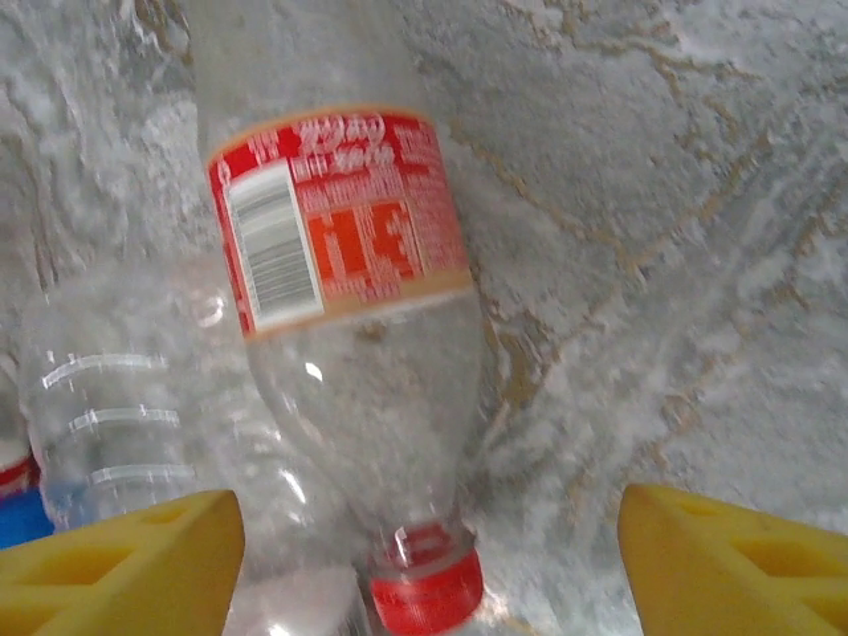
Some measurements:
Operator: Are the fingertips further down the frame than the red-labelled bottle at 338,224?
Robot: yes
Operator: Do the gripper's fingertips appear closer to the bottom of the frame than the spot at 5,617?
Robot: no
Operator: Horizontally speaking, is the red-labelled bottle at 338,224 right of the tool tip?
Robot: no
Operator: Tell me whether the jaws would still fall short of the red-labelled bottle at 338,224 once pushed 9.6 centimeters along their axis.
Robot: no
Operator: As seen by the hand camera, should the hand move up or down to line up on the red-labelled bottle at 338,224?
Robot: up
